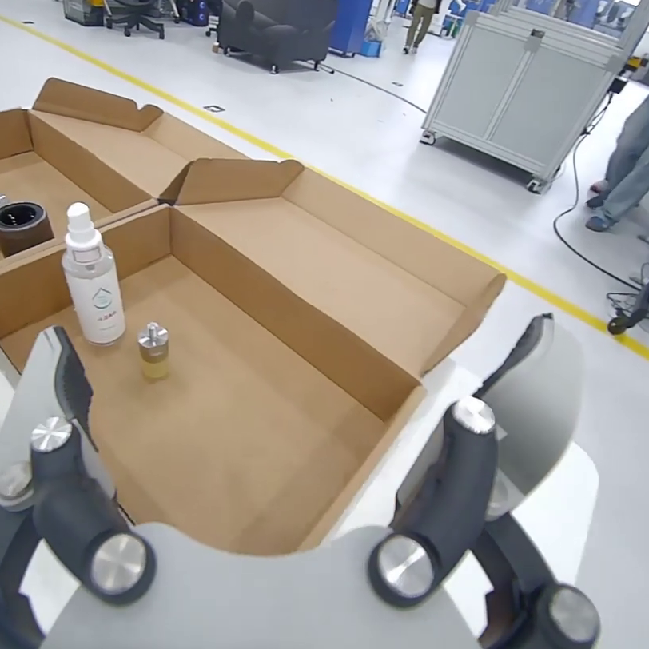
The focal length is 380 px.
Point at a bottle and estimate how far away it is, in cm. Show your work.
Position in the image: (88, 264)
Edge pixels: (66, 280), (115, 267)
Apparent size = √((115 - 66)² + (280 - 267)²) = 51 px
Physical size ≈ 4.0 cm
Distance from the camera = focal length · physical size / apparent size = 380 · 4.0 / 51 = 29.8 cm
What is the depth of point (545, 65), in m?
1.844
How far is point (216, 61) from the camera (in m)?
3.074
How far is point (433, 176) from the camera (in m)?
2.144
